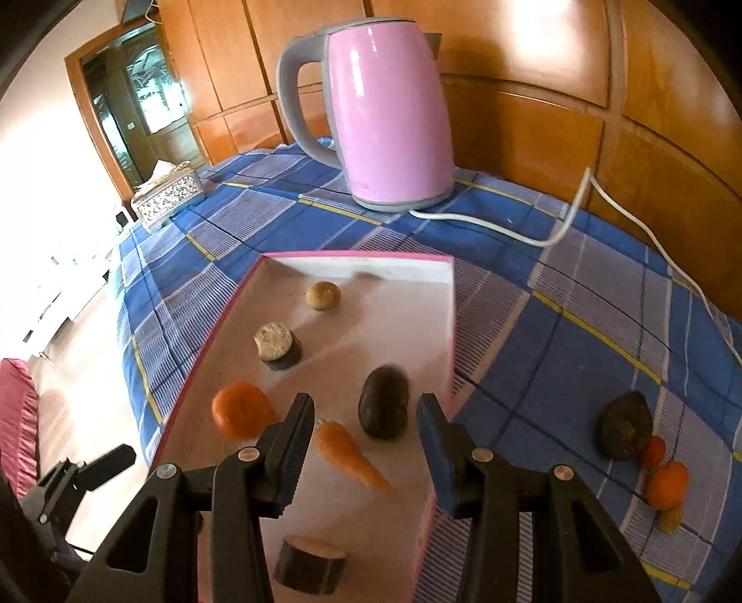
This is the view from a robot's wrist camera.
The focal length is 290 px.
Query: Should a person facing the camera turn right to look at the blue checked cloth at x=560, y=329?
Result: No
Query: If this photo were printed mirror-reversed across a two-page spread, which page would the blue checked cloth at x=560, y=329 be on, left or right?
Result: Left
